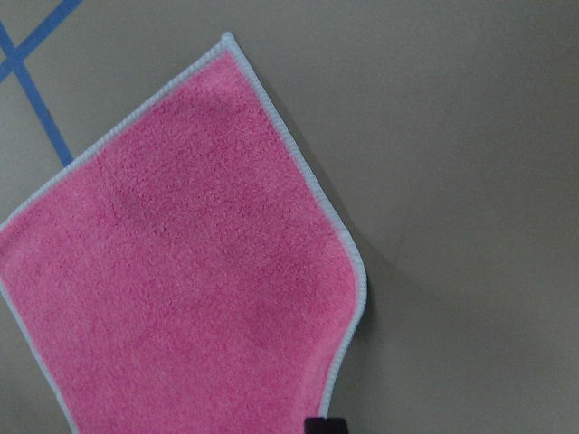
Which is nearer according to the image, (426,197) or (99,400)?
(426,197)

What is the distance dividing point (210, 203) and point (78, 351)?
15.3 cm

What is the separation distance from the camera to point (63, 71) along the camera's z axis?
27.4 cm

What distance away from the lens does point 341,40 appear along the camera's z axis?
0.22 m

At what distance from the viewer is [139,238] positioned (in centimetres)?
26.3

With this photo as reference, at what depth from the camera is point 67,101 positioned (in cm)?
27.5

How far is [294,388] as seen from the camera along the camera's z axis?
9.56 inches

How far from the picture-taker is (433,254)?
21.8 cm

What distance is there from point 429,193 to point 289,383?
0.14 meters

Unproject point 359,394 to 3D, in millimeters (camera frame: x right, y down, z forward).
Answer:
(40, 102, 238)

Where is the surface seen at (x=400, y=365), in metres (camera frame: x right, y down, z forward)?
(0.061, 0.083, 0.230)

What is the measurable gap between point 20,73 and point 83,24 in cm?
6.2

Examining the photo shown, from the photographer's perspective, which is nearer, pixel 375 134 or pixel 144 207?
pixel 375 134

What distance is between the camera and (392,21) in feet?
0.69

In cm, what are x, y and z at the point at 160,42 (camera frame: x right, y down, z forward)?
(-7.8, -10.4, 25.1)

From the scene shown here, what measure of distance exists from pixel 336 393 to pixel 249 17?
8.68 inches

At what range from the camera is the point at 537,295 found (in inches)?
8.09

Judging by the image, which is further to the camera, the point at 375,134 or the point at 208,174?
the point at 208,174

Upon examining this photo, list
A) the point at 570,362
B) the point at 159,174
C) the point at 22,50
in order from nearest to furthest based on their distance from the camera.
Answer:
the point at 570,362, the point at 159,174, the point at 22,50

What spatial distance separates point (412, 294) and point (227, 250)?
0.11 meters

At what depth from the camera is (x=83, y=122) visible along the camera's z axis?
0.27 m

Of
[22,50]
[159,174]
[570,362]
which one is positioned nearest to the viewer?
[570,362]

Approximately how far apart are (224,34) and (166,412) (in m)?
0.24
